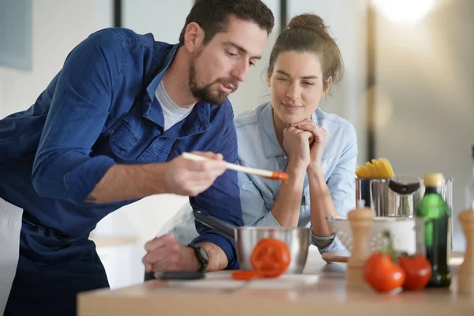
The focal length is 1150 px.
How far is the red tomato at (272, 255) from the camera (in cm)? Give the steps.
Opposite edges: (270, 237), (270, 278)
Real span ≈ 8.9 cm
Span in the image = 278 - 237 = 41 px
Distance from the camera = focal length · real span / span in the image = 1150 · 8.9 / 41 = 249.6 cm
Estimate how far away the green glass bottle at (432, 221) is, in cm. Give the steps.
Opposite edges: (432, 173), (432, 286)
Real span ≈ 24.5 cm
Span in the image = 286 - 173 = 113 px
Distance from the camera = focal length · real span / span in the image = 1150 · 24.5 / 113 = 249.3 cm
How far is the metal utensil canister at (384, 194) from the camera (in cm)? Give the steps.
Opposite edges: (355, 196), (421, 196)
Real span ≈ 17.3 cm
Span in the image = 421 - 355 = 66 px
Distance from the camera = focal length · real span / span in the image = 1150 · 17.3 / 66 = 301.4 cm
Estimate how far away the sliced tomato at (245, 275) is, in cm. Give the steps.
Opposite edges: (231, 275), (262, 275)
Real span ≈ 6.8 cm
Span in the image = 262 - 231 = 31 px
Distance from the camera = focal length · real span / span in the image = 1150 · 6.8 / 31 = 252.3 cm
